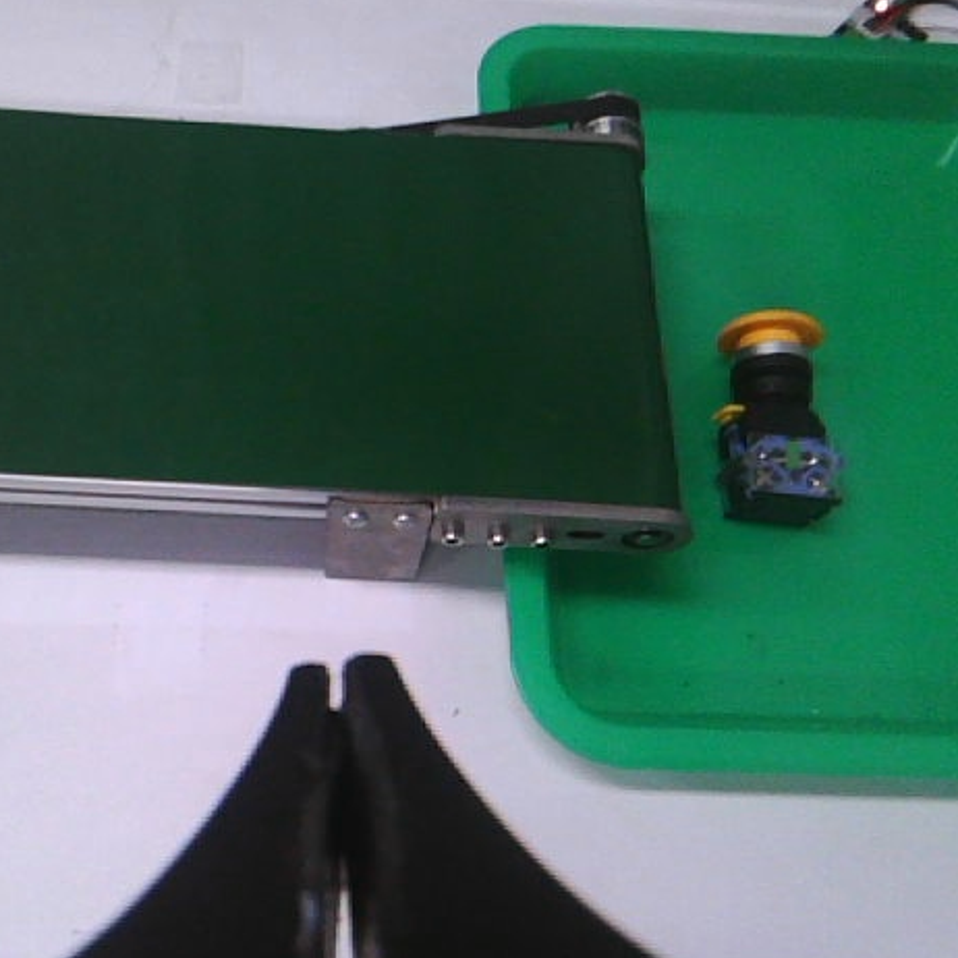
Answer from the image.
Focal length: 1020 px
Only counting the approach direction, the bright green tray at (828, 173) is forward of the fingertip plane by 382 millimeters.
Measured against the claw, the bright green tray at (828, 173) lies right.
